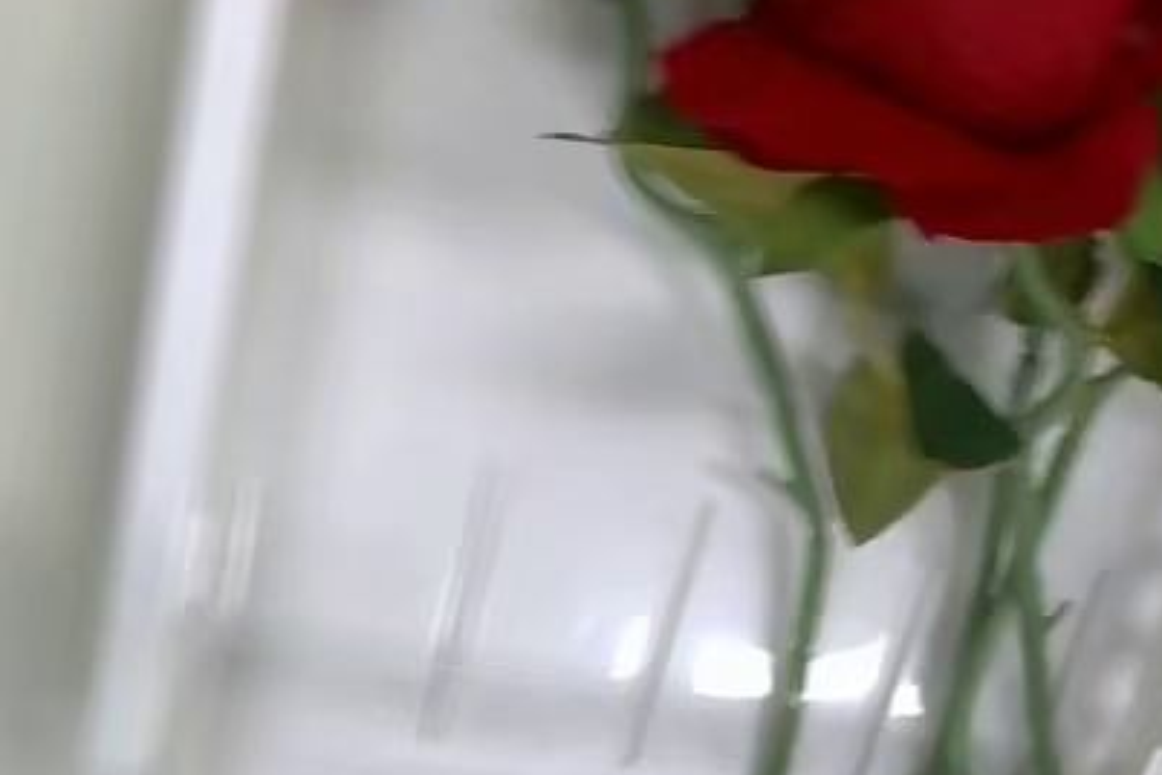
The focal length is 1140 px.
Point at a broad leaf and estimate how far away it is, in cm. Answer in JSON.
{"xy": [874, 469], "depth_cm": 26.1}
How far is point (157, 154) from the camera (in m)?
0.232
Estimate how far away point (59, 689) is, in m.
0.261
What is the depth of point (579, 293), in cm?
25.0
